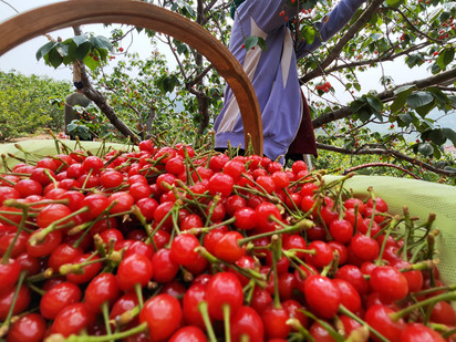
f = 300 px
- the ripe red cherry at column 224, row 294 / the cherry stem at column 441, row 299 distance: 7.9 cm
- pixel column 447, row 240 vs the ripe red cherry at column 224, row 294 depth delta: 4.6 cm
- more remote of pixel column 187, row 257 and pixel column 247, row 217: pixel column 247, row 217
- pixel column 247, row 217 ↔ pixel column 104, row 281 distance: 6.5 cm
